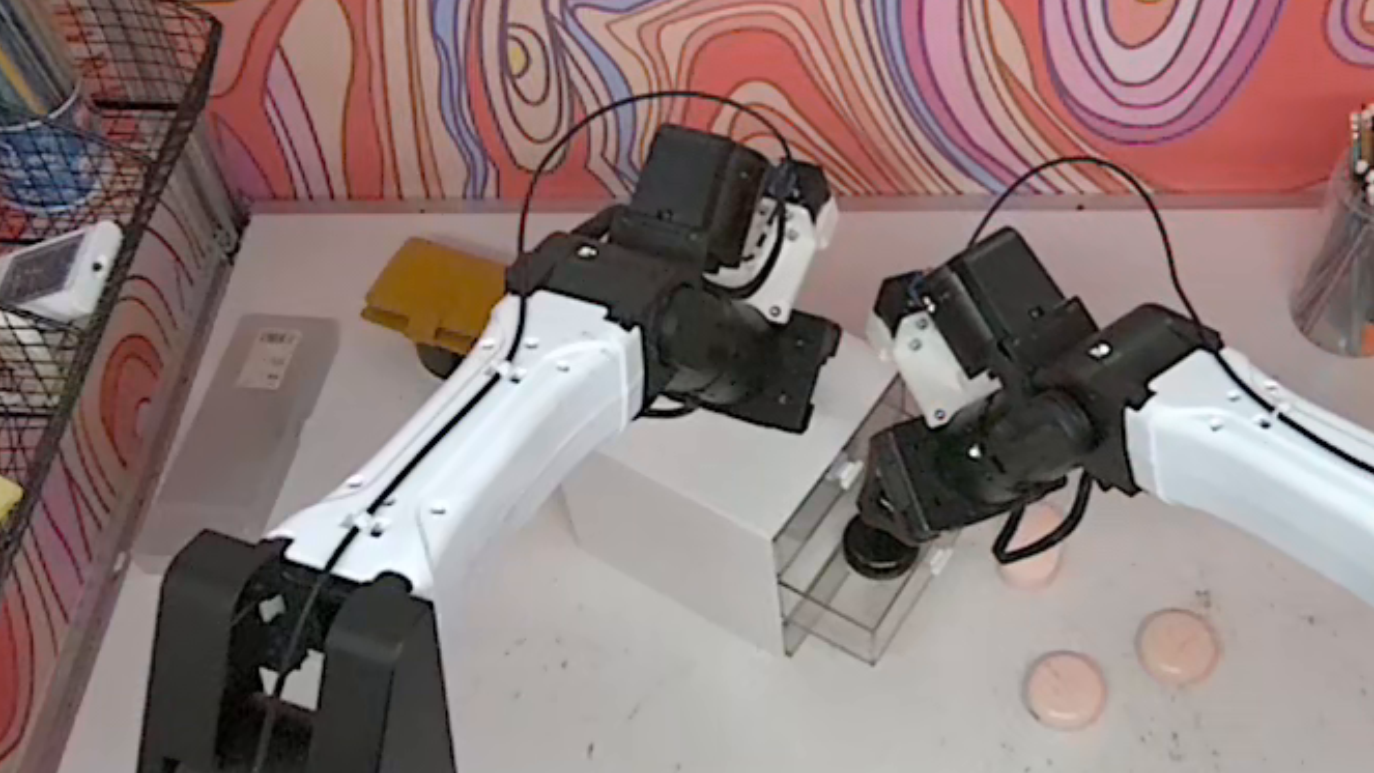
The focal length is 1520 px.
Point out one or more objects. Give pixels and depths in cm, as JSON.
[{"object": "pink earphone case", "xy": [1180, 645], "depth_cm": 95.6}, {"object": "clear pen holder cup", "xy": [1370, 266], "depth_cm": 108.4}, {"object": "pink earphone case bottom", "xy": [1064, 689], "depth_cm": 94.2}]
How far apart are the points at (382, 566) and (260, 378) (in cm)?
63.5
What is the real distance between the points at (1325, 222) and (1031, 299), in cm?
40.7
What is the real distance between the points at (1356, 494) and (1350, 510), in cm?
0.7
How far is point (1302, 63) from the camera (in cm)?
117.2
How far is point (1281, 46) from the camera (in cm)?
116.1
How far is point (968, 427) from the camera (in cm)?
81.5
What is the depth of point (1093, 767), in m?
0.926
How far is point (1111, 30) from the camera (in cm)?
115.0
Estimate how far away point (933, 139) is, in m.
1.224
